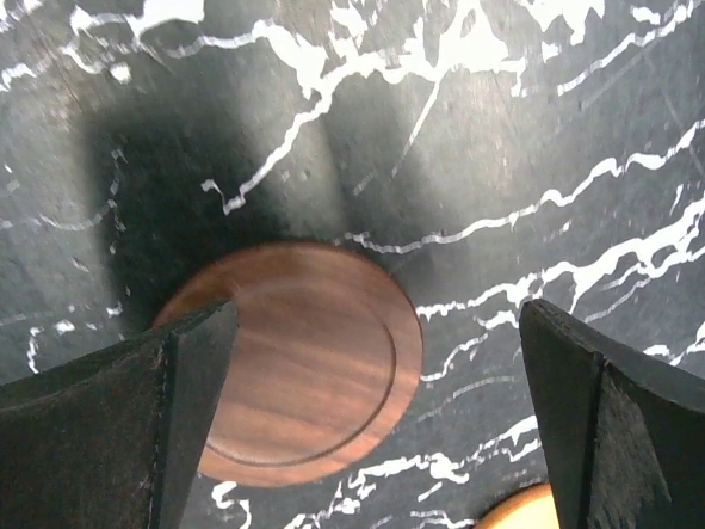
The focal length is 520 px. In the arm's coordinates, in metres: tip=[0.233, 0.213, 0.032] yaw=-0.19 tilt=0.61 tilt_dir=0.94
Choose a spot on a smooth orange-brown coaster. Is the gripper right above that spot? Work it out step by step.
Smooth orange-brown coaster: at (323, 373)
Where the gripper would land: (361, 288)
Error right in the picture ≈ -0.013 m
Error up in the picture ≈ -0.029 m
Picture right, in the arm's axes = (cos(yaw), sin(yaw)) = (cos(-0.19), sin(-0.19)) = (0.982, -0.189)
Picture up, in the arm's axes = (-sin(yaw), cos(yaw)) = (0.189, 0.982)
Move = error right · picture right + error up · picture up = -0.013 · (0.982, -0.189) + (-0.029) · (0.189, 0.982) = (-0.018, -0.026) m
Target = tip + move = (0.233, 0.213) + (-0.018, -0.026) = (0.215, 0.187) m
Length of the move = √((-0.018)² + (-0.026)²) = 0.032 m
Lined up (within 0.02 m)? 0.032 ≥ 0.02, so no
